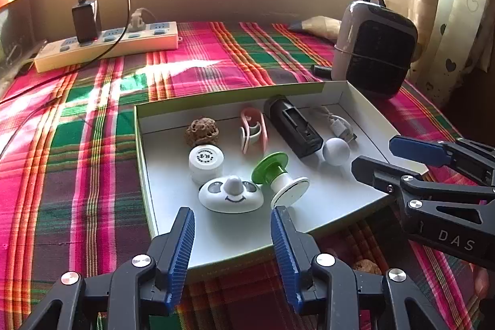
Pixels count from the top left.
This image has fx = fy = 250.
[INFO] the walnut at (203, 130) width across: 28 millimetres.
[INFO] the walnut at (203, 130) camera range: 198 millimetres.
